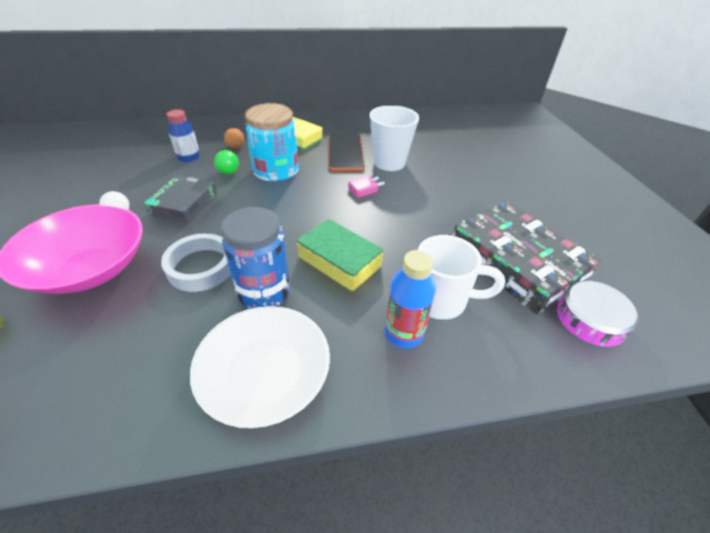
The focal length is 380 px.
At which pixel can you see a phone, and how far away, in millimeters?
(345, 153), 782 millimeters

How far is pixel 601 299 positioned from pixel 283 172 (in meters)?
0.542

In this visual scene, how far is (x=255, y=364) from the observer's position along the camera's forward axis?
0.435 meters

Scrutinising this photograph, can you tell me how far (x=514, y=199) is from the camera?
700 millimetres

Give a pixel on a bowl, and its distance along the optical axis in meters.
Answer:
(71, 249), 0.555 meters

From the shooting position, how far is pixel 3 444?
36.9 cm

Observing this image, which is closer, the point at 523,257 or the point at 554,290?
the point at 554,290

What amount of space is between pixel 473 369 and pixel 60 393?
45.7cm

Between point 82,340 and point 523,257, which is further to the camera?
point 523,257

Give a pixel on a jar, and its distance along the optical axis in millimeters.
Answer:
(256, 257), 425 millimeters

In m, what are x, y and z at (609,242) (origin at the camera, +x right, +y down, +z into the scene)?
(0.416, -0.039, 0.620)

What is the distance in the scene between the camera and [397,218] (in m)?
0.647

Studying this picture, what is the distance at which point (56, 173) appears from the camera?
0.708 metres

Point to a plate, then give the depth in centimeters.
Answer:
(260, 366), 43.3 centimeters

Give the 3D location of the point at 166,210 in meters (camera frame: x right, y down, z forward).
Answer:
(-0.301, -0.090, 0.608)

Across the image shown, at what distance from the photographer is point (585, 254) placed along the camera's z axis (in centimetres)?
53.2

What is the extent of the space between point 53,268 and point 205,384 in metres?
0.317

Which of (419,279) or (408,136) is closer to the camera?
(419,279)

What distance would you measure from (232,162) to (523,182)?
0.558 metres

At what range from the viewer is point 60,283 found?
0.511 metres

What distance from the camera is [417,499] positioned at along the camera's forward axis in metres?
0.975
